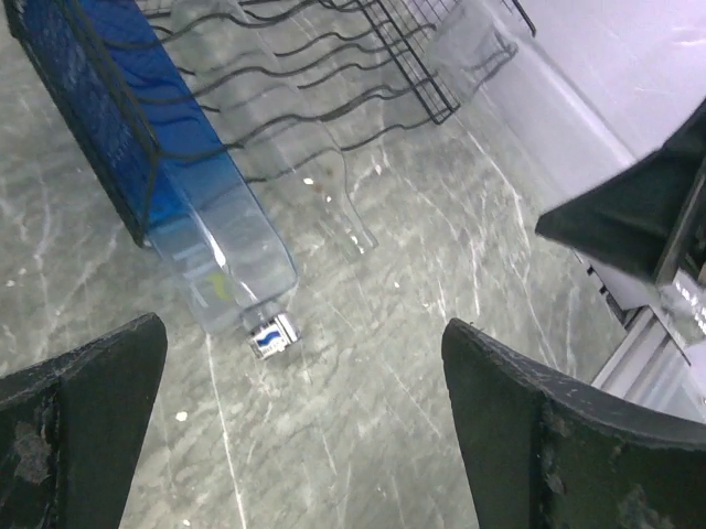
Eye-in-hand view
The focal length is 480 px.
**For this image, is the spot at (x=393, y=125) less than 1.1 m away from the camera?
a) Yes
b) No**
a

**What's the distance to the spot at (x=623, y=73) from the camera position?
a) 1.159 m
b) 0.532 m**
b

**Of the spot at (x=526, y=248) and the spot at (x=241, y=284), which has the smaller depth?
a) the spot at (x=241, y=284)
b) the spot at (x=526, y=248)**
a

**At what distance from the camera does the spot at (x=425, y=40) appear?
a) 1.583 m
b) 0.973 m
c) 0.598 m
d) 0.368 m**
c

